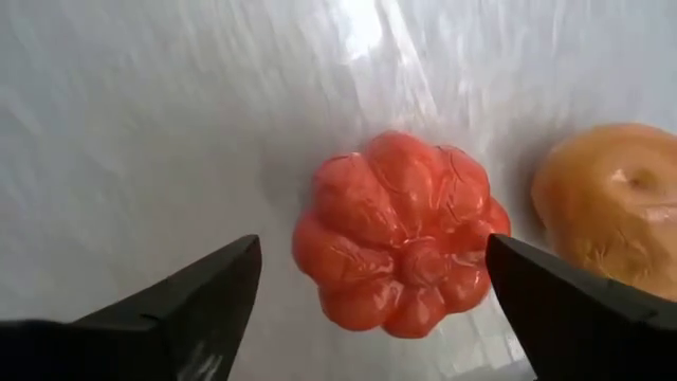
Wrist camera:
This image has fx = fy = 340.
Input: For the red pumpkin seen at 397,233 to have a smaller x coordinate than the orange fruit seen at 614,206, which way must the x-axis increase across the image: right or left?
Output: right
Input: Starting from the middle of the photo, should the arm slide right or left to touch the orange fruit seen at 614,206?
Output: right
